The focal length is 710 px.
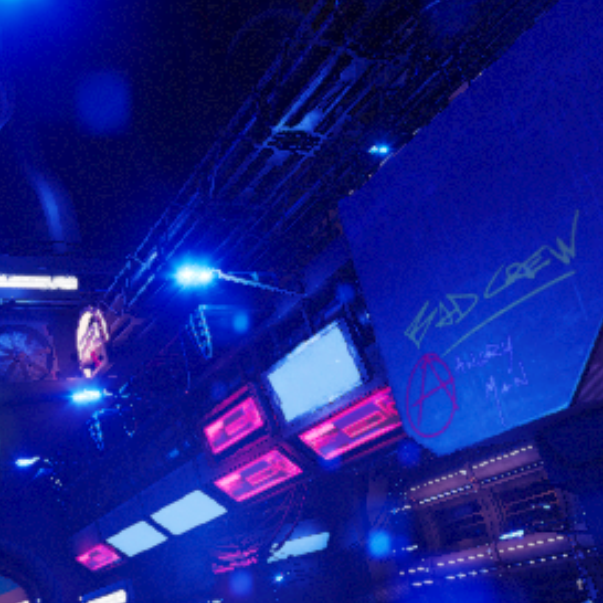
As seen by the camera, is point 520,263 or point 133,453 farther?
point 133,453

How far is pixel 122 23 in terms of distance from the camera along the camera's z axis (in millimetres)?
72603

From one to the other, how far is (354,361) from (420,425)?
2.30m

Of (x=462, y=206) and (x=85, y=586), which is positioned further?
(x=85, y=586)

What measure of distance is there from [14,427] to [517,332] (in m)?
29.3

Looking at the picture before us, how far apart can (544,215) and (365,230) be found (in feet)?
14.7

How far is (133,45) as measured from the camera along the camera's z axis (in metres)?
70.6

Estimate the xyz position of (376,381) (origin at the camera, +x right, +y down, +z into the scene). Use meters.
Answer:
(1.70, 1.89, 15.86)

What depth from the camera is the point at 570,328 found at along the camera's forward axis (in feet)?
38.6

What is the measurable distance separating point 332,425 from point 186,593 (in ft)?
67.3

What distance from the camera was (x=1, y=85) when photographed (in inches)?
1510

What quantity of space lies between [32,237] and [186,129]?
17.4 meters

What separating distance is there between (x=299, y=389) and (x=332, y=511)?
27126mm

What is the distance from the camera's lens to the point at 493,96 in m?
13.3

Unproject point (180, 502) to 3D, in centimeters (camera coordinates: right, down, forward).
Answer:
(-427, 716, 2402)

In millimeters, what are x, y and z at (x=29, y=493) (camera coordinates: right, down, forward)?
(-12641, 9060, 31815)

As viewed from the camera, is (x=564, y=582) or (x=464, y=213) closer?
(x=464, y=213)

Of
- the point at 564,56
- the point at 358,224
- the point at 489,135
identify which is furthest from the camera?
the point at 358,224

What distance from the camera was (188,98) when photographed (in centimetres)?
6251

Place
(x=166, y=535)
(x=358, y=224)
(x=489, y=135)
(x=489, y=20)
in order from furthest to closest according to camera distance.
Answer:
(x=489, y=20)
(x=166, y=535)
(x=358, y=224)
(x=489, y=135)

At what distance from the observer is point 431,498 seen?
4096cm

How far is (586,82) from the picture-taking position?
11.8m

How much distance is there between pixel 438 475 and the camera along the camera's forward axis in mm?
40119
